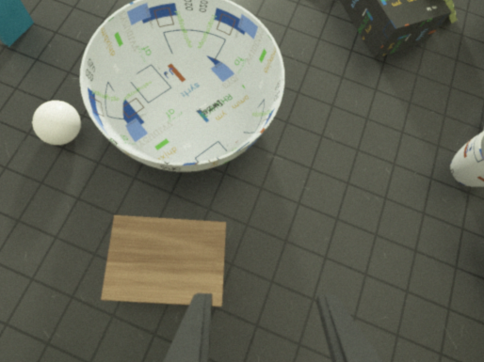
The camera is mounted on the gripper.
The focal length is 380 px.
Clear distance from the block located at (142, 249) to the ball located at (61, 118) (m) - 0.097 m
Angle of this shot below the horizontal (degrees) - 72°
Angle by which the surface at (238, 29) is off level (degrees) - 76°
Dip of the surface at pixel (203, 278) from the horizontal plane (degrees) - 0°
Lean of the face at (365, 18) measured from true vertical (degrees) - 0°
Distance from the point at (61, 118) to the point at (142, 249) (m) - 0.147 m
